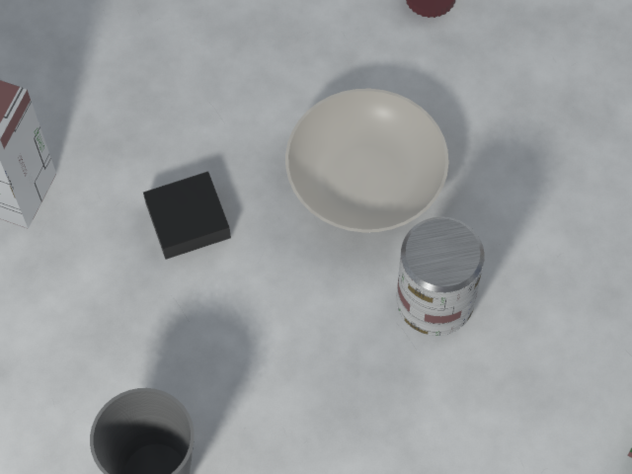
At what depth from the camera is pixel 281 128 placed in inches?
60.34

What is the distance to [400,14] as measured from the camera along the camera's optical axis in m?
1.590

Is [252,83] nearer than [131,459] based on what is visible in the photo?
No

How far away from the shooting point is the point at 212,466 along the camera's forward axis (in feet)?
4.539

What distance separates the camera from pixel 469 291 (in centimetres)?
136.0

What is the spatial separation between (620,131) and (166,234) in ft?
1.521

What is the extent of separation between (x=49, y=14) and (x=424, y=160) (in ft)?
1.392

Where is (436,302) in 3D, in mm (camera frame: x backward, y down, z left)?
(-1360, 58, -108)

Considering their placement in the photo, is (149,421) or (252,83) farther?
(252,83)

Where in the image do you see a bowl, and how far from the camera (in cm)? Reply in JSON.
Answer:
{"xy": [366, 160], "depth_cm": 151.2}

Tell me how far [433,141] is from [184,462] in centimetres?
42.4

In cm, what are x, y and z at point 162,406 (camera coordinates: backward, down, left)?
(-131.8, 14.6, 13.2)

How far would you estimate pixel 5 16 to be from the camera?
1593 millimetres

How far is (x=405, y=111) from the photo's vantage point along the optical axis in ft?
4.958

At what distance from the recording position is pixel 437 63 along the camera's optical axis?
156.4 cm

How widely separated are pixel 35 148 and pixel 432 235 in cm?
38.2

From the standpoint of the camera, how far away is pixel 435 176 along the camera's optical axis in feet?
4.865

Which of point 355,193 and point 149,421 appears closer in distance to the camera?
point 149,421
